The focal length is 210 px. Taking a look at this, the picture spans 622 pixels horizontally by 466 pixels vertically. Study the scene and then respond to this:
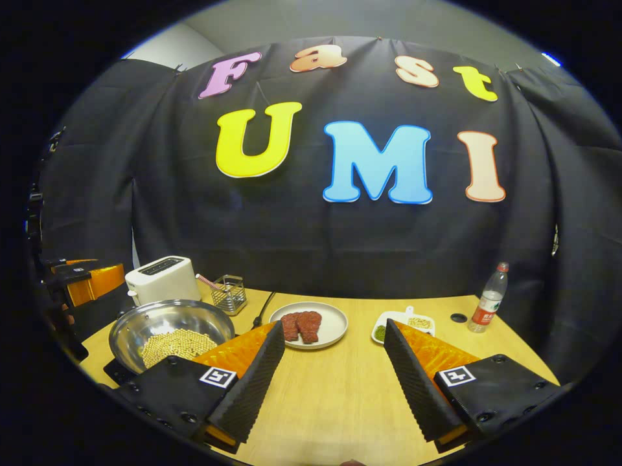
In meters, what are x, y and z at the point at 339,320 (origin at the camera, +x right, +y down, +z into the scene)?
(0.074, 0.269, 0.516)

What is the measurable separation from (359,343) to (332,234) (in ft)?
1.271

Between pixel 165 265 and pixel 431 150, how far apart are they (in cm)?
90.9

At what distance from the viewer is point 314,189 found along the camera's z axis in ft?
2.141

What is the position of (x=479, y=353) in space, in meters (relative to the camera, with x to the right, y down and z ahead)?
(0.392, 0.331, 0.285)

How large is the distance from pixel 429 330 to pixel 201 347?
21.11 inches

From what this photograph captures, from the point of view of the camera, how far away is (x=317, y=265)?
69.6 cm

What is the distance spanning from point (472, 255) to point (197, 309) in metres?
0.844

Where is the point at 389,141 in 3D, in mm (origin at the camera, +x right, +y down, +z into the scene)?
(246, -342, 579)

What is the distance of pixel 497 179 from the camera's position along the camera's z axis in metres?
0.494

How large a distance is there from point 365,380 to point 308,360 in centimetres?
13.5

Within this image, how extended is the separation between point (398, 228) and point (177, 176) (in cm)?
89.6

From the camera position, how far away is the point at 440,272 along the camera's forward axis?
60.9 centimetres

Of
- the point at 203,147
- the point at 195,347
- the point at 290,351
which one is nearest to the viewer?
the point at 195,347

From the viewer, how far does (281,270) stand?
0.726 m

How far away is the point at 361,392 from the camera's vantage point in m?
0.268

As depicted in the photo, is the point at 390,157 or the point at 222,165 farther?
the point at 222,165

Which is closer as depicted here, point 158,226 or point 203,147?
point 203,147

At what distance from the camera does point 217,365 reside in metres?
0.079

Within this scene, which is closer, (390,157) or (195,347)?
(195,347)

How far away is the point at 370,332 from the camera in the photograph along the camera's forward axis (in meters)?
0.466

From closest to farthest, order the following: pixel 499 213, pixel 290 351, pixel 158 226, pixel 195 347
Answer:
pixel 195 347, pixel 290 351, pixel 499 213, pixel 158 226

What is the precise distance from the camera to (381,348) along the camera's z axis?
15.65 inches
